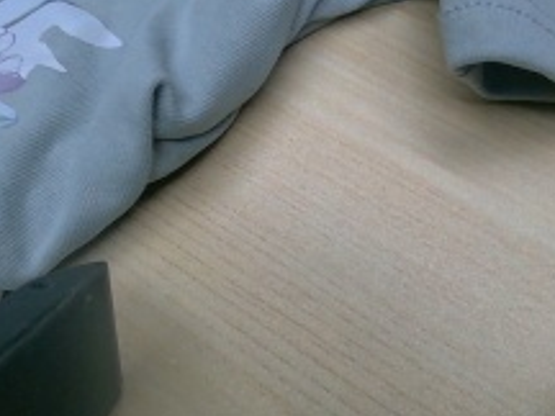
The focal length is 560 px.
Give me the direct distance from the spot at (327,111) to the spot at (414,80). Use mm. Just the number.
22
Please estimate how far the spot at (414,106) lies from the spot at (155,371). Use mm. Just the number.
78
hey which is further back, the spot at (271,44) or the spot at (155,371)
spot at (271,44)
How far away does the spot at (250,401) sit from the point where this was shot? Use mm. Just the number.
95
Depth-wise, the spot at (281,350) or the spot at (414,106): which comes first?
spot at (281,350)
